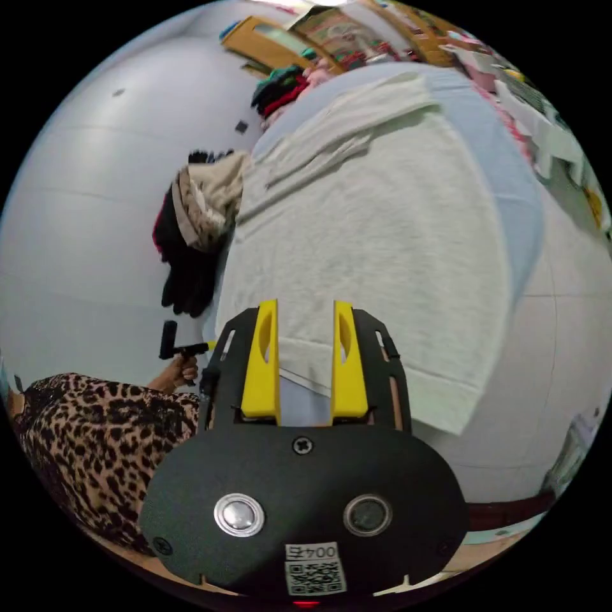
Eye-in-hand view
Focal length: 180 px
Can you tell how far the surface at (229,456) is from the camera? (Unit: mm) Leave out the unit.
41

The surface at (264,443) is how far from the surface at (361,458)? (Unit: mm) Leave out the unit.
30

Give me the range from the camera to the surface at (361,438). (Unit: mm) Leave out the unit.
46

The surface at (361,458) is less than 91 millimetres from camera, true? Write 1 for yes and 0 for no.
1

what is distance between the surface at (361,438) and the surface at (229,456)
(Unit: mm) Leave out the unit.
42

